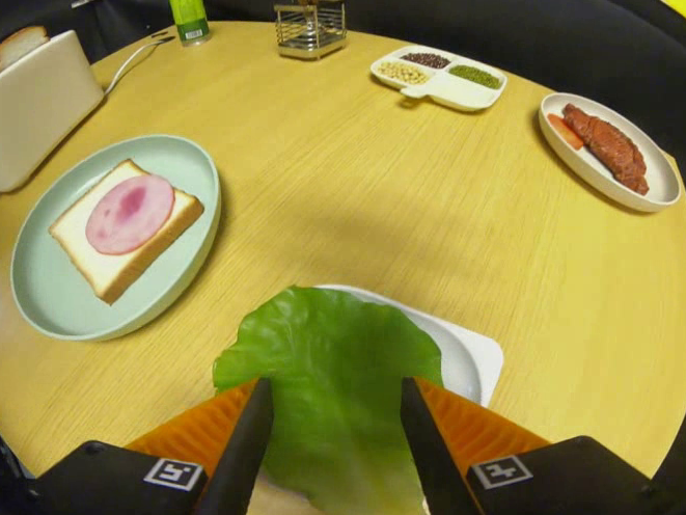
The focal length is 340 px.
<question>what is distance of the table at (396, 204) to the camera
Report lengths in centimetres. Round it.</question>
<answer>26</answer>
<question>Note to self: check how much farther the bread at (133, 268) is from the camera than the point at (124, 326). Report lengths in centimetres. Round it.</question>
<answer>3</answer>
<question>How much distance separates the camera from the point at (119, 63)? Report lengths in centimetres. Round it.</question>
<answer>47</answer>
<question>I want to know how far the bread at (133, 268) is from the table at (396, 204). Report lengths in centimetres. Round it.</question>
<answer>20</answer>
<question>Please tell me whether the point at (310, 220) or the leafy greens at (335, 379) is farther from the camera.</question>
<answer>point at (310, 220)</answer>
<question>Distance of the green plate at (60, 296) from camera < 30 cm?</question>
<answer>yes</answer>
<question>Which object has the greater depth, the point at (543, 105) or the point at (276, 478)?</question>
<answer>point at (543, 105)</answer>
